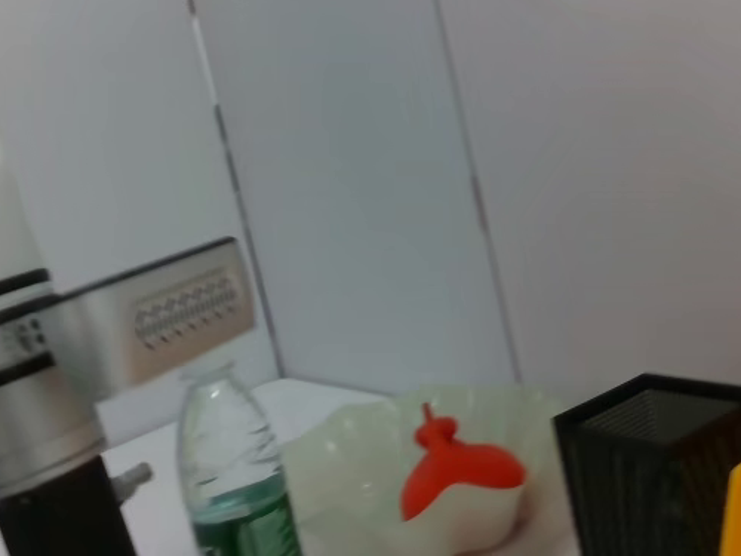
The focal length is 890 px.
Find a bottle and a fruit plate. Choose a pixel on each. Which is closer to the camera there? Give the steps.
Bottle: at (230, 458), depth: about 50.6 cm
Fruit plate: at (349, 467), depth: about 67.1 cm
Depths: 50.6 < 67.1
Closer to the camera: bottle
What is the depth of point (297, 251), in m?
1.000
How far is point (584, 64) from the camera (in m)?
0.611
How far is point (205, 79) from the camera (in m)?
1.060
